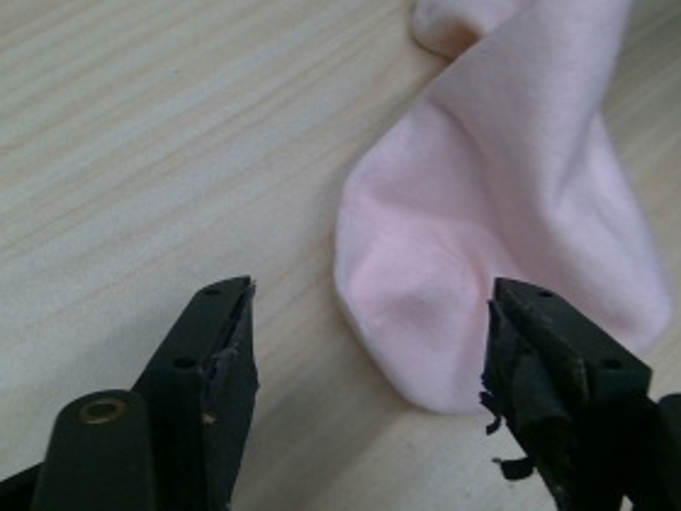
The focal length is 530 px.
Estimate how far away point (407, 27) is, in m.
0.162
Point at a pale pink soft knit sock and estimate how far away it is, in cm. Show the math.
Pixel: (487, 193)
Opposite edges: (339, 222), (626, 180)
Span in the image = √((626 − 339)² + (222 − 180)²) = 290 px
Real span ≈ 6.9 cm
Depth = focal length × real span / span in the image = 530 × 6.9 / 290 = 12.6 cm
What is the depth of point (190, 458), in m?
0.066
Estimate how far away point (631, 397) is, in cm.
6.8
